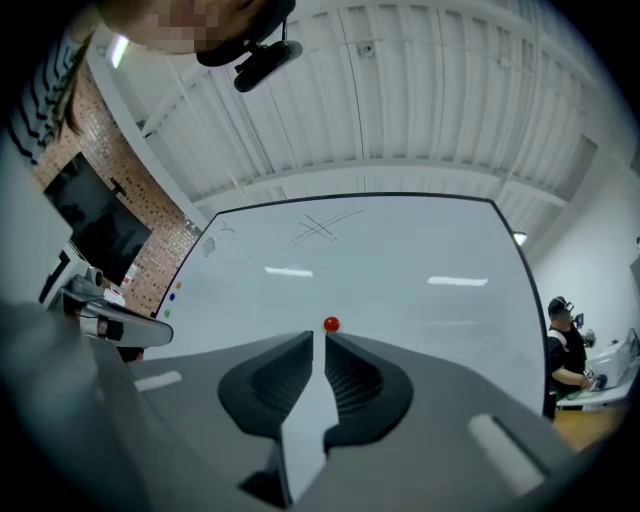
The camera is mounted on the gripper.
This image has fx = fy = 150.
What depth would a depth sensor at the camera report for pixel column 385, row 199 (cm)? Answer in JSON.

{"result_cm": 44.6}

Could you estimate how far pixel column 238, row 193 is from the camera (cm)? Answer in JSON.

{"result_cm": 183.6}

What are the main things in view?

In view are a whiteboard with some marks on it, a small red ball-like object, black gripper fingers, a dark screen on a brick wall, a white ceiling and two people wearing headgear.

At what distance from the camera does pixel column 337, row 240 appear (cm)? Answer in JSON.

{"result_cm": 39.3}

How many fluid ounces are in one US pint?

There are 16 US fluid ounces in one US pint.

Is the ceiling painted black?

No, the ceiling is white.

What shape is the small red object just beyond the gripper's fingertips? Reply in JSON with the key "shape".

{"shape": "round"}

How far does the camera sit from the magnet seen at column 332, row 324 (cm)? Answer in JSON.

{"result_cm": 27.2}

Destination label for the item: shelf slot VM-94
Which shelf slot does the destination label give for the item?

The label gives shelf slot VM-94.

